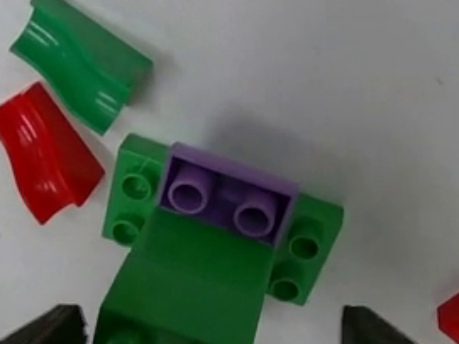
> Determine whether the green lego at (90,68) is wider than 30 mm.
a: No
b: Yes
a
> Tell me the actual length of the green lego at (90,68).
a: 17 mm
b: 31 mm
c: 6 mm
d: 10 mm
b
